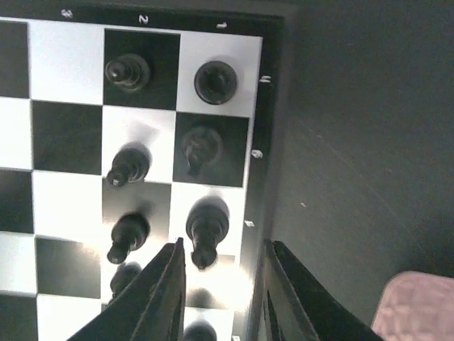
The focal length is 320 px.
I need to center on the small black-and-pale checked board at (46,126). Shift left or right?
Left.

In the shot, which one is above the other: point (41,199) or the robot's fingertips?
Point (41,199).

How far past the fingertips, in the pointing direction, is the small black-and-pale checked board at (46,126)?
5.4 centimetres.

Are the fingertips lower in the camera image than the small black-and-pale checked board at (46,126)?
Yes.

